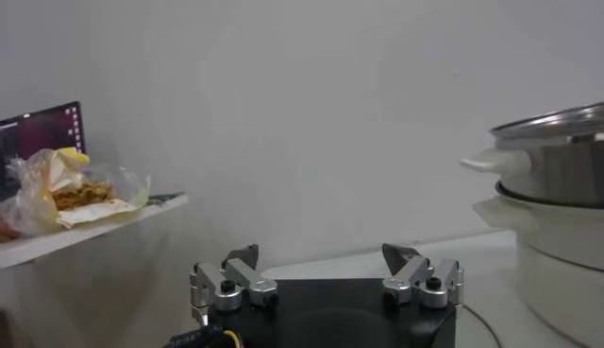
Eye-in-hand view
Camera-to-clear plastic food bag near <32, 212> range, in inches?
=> 14.7
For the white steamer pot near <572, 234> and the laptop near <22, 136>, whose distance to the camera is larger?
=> laptop
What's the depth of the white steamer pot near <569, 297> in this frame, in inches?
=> 11.6
